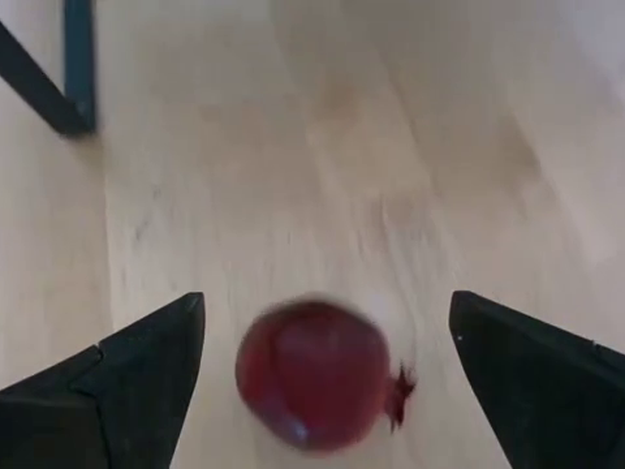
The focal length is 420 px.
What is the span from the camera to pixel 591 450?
66 mm

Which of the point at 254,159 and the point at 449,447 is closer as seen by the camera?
the point at 449,447

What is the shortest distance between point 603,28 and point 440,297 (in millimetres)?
170

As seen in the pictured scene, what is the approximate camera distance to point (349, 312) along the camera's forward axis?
128 mm

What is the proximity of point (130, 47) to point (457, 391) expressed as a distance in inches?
8.84

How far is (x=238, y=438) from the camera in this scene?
14.5 cm

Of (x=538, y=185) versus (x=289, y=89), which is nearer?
(x=538, y=185)

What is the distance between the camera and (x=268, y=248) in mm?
173

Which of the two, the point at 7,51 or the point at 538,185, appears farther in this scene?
the point at 538,185

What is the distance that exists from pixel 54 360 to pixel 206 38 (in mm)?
171

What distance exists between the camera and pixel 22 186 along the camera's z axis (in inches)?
7.26

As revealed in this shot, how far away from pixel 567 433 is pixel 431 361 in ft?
0.285

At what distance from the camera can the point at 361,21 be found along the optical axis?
222 mm

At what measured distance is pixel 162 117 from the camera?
0.199 meters

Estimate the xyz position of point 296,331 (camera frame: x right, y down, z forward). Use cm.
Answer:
(-0.5, 2.8, 12.1)

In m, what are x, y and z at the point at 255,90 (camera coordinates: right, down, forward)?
(-0.028, -0.071, 0.205)

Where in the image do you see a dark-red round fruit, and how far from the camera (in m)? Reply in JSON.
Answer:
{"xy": [314, 375], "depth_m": 0.116}

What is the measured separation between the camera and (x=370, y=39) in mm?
217
